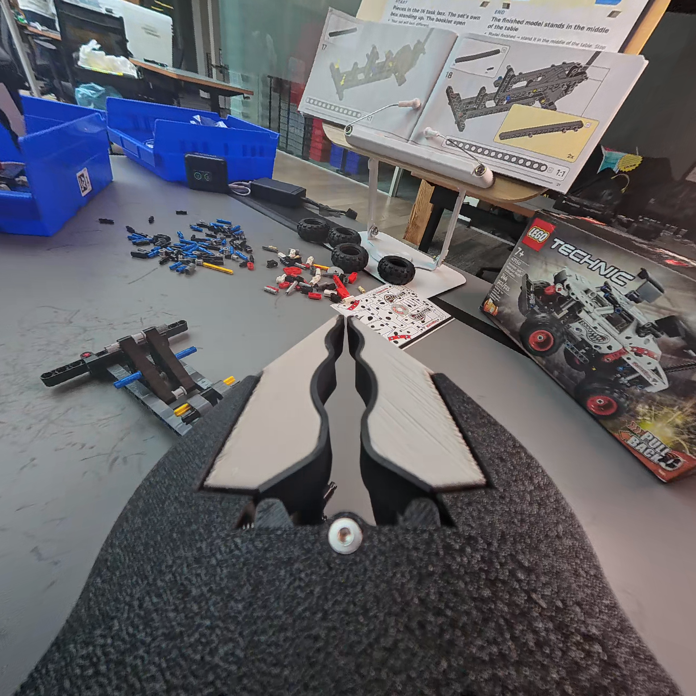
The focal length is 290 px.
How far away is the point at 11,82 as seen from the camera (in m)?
0.34

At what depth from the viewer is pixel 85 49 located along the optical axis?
2012mm

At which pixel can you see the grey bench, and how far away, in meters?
(94,433), 0.190 meters

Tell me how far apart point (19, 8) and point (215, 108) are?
1.66 m

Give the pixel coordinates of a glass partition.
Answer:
(271, 75)

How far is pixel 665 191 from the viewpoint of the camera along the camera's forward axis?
5.677 ft

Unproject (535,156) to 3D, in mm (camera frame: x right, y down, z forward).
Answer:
(202, -207, 316)

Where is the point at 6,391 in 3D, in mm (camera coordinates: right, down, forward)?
(-233, 30, 199)

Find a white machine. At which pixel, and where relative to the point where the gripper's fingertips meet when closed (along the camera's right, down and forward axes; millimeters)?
(148, 32), offset (-2077, -3279, 2892)

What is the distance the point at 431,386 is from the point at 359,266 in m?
0.36

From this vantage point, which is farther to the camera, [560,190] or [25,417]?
[560,190]

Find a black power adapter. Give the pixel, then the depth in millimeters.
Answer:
[278,191], 608 millimeters

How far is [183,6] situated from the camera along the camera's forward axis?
4.63 metres

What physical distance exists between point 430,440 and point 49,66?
408.3cm

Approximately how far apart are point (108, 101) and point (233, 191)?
30.8 cm

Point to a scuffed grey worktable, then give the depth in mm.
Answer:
(94, 471), 174 mm

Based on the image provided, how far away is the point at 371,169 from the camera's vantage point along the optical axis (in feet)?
1.47

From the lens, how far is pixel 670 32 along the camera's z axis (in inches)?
86.67

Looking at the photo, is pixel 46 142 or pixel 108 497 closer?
pixel 108 497

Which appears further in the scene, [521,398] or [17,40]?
[17,40]

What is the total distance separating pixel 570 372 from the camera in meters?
0.31

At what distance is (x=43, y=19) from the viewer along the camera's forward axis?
2564mm
